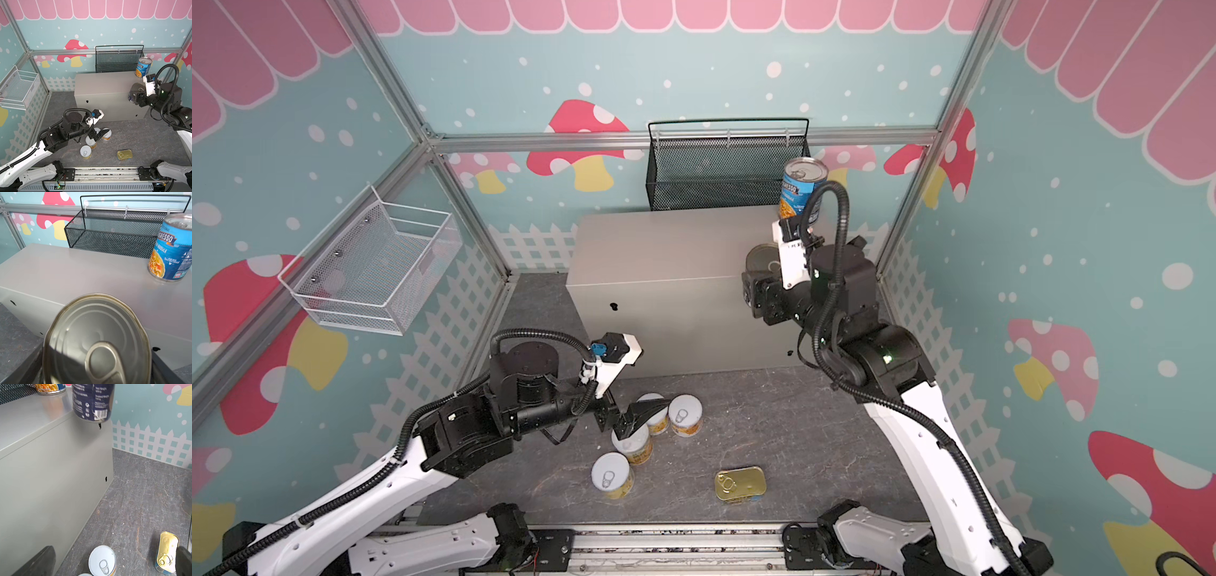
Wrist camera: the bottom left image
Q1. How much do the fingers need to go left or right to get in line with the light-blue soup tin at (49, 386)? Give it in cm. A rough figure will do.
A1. Roughly 17 centimetres left.

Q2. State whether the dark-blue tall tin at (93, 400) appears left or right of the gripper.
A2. From what I can see, left.

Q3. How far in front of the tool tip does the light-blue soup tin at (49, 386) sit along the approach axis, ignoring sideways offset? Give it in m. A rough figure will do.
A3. Estimated 0.35 metres.

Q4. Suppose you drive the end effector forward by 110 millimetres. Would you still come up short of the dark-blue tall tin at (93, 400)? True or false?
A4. True.

